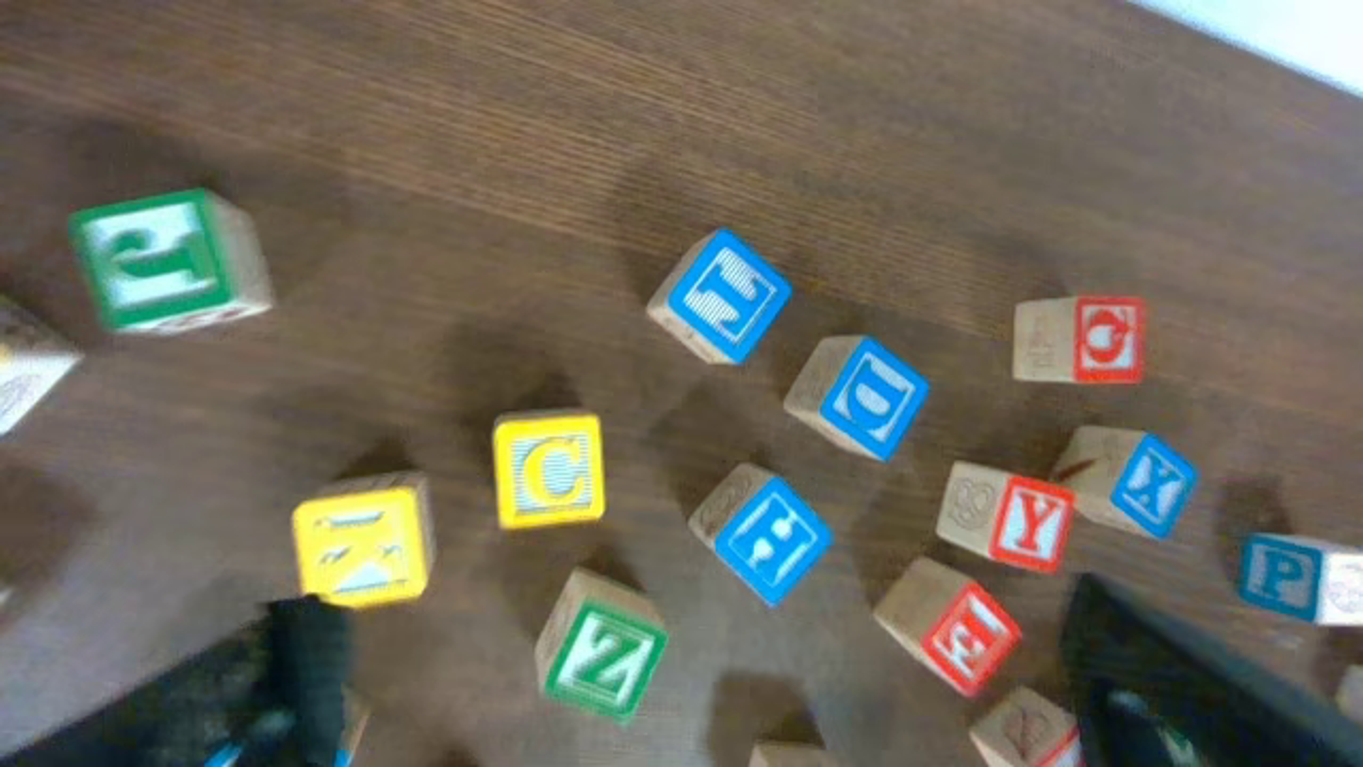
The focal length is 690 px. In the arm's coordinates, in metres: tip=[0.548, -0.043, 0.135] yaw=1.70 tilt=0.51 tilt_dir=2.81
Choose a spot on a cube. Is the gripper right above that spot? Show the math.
Cube: pixel (167, 248)
Going straight down, the gripper lands at: (586, 498)
Gap right in the image ≈ -0.107 m
Gap up in the image ≈ 0.066 m
Image right, in the arm's axes = (cos(yaw), sin(yaw)) = (cos(1.70), sin(1.70)) = (-0.129, 0.992)
Image up, in the arm's axes = (-sin(yaw), cos(yaw)) = (-0.992, -0.129)
Move = gap right × image right + gap up × image up = -0.107 × (-0.129, 0.992) + 0.066 × (-0.992, -0.129) = (-0.052, -0.115) m
New position = tip + move = (0.548, -0.043) + (-0.052, -0.115) = (0.496, -0.158) m
Length of the move = √((-0.052)² + (-0.115)²) = 0.126 m
Lined up (within 0.02 m)? 0.126 ≥ 0.02, so no
